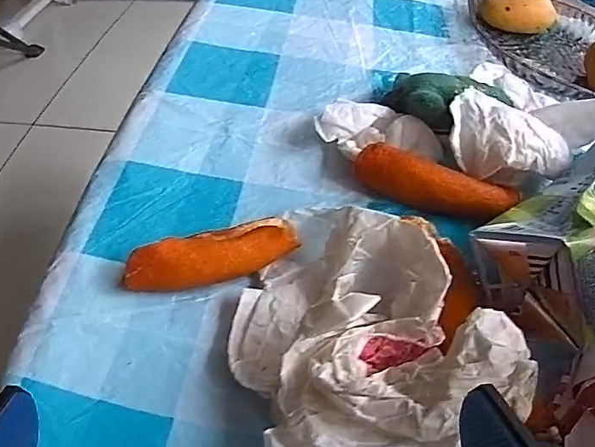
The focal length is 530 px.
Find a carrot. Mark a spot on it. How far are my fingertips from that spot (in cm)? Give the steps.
Where the fingertips would meet: at (245, 381), depth ≈ 13.1 cm
Carrot: at (228, 253), depth ≈ 18.9 cm
Forward = object depth - fingertip depth = 18.9 - 13.1 = 5.8 cm
Right of the fingertips ≈ -0.6 cm
Down from the fingertips ≈ -3.1 cm
Straight-line distance = √(forward² + right² + down²) = √(5.8² + (-0.6)² + (-3.1)²) = 6.6 cm
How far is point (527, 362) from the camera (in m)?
0.130
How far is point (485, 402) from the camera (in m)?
0.099
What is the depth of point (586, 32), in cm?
34.1
